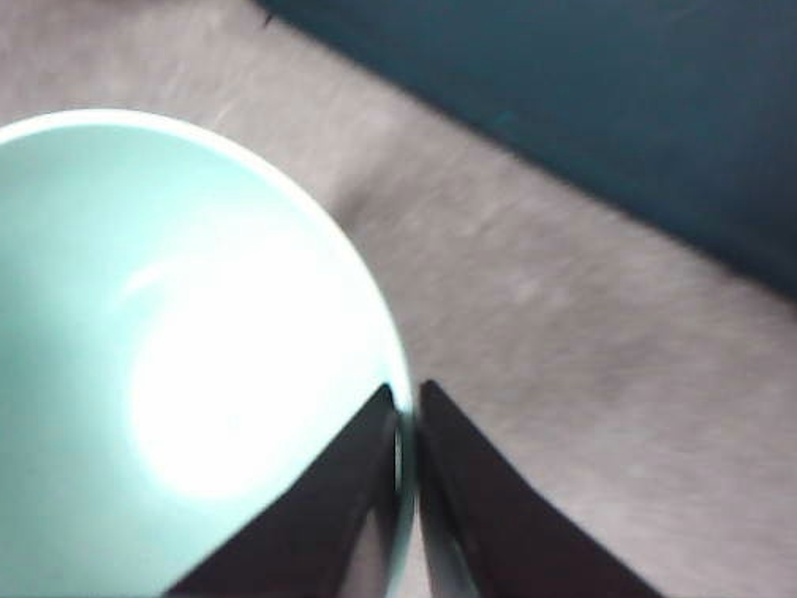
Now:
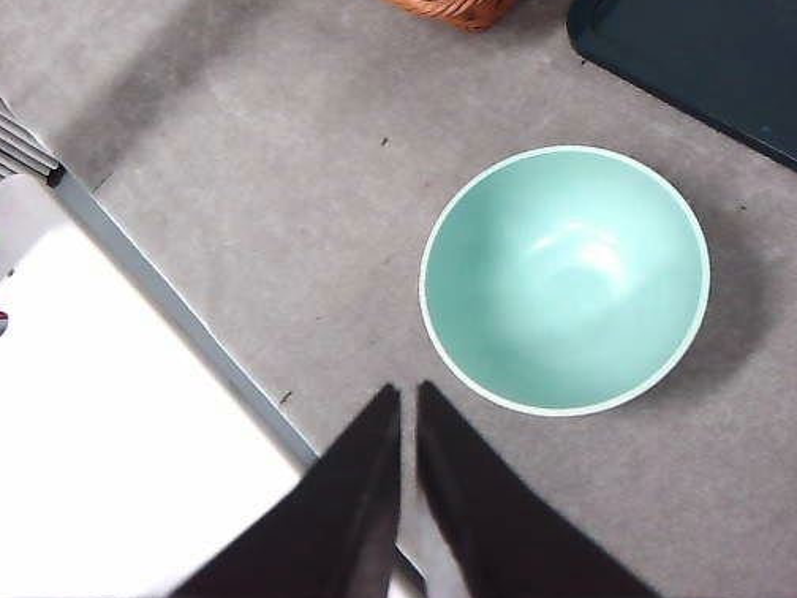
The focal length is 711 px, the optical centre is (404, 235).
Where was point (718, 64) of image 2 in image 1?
[442, 21]
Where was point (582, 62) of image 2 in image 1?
[266, 21]
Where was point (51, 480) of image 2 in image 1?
out of view
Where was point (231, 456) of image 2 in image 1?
out of view
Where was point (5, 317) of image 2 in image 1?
out of view
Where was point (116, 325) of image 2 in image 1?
out of view
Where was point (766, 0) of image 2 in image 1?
out of view
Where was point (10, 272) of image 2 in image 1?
out of view
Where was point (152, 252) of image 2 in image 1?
out of view
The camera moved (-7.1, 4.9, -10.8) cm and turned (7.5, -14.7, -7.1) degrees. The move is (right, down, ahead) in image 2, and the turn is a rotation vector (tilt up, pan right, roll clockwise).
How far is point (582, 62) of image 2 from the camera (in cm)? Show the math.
In image 1: (266, 21)
Lens distortion: small
Corrected for the turn = (266, 21) rotated by (-7.5, 14.7, 7.1) degrees = (472, 118)
Parallax in x = 472 - 582 = -110 px
Pixels from centre = 472 - 404 = 68 px
Depth = (focal length * move right - pixels from centre * move ahead) / parallax = (711 * (-7.1) - 68 * (-10.8)) / (-110) = (-5048.1 - (-734.4)) / (-110) = -4313.7 / (-110) = 39.2 cm
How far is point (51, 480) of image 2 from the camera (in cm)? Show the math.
In image 1: out of view, so can't triangulate
Estimated depth: about 42.1 cm
